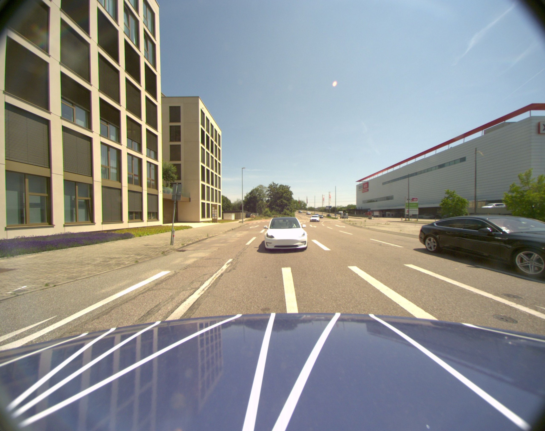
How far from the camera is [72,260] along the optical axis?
7647 mm

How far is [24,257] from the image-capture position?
7588 millimetres

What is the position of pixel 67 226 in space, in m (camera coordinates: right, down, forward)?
(-13.70, 0.61, 12.70)

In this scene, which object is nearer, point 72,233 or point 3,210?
point 3,210

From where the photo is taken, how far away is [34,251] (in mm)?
7868

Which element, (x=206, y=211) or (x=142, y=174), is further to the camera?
(x=206, y=211)

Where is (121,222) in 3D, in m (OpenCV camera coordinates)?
(-13.80, 0.44, 17.35)

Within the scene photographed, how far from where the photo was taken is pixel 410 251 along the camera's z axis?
797 centimetres

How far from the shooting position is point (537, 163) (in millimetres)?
50397

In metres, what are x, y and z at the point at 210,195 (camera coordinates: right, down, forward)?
(-13.31, -4.73, 40.73)

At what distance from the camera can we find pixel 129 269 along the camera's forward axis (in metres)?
6.83

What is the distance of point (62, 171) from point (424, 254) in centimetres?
2079

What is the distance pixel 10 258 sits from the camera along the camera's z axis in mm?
7189

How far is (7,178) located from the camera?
10.4 meters

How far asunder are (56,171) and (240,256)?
45.3ft

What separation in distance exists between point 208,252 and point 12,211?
11.4 metres

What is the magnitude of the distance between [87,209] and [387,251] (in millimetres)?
20257

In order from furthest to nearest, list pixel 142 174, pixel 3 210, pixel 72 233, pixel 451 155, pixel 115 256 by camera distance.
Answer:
pixel 451 155 > pixel 142 174 > pixel 72 233 > pixel 3 210 > pixel 115 256

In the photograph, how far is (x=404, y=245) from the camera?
9734 millimetres

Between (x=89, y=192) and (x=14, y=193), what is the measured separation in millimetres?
4017

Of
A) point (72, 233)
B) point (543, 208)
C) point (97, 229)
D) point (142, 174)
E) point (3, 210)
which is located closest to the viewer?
point (3, 210)

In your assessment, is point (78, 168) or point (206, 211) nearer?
point (78, 168)

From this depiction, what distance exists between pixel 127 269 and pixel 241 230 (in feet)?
49.9
